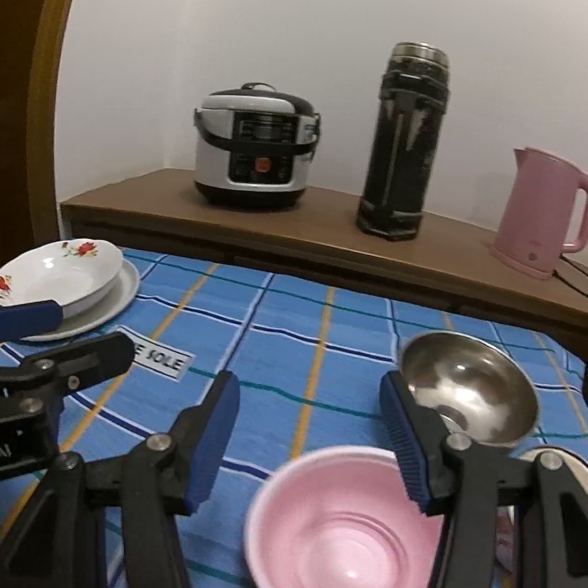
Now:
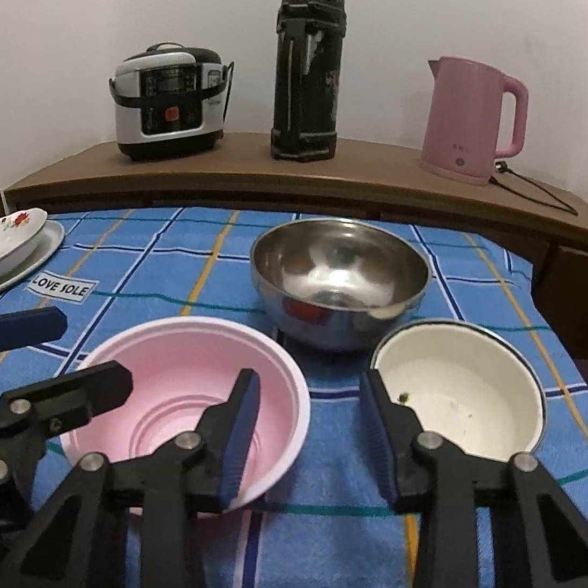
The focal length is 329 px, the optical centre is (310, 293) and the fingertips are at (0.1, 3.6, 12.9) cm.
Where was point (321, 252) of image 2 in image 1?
[445, 366]
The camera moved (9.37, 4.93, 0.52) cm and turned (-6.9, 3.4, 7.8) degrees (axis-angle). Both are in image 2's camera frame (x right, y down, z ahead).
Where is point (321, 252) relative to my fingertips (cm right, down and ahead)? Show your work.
Match in image 1: (445, 366)
Lens distortion: too large to triangulate
Depth ≈ 27.0 cm
Right of the camera = (x - centre x) * depth / focal length = (321 - 310) * 27.0 / 329 = 0.9 cm
Down from the camera = (y - centre y) * depth / focal length = (252 - 293) * 27.0 / 329 = -3.4 cm
Offset = (right, down, depth) - fingertips = (0.9, -3.4, 27.0) - (0.1, 3.6, 12.9) = (0.8, -7.0, 14.1) cm
Between the fingers? no
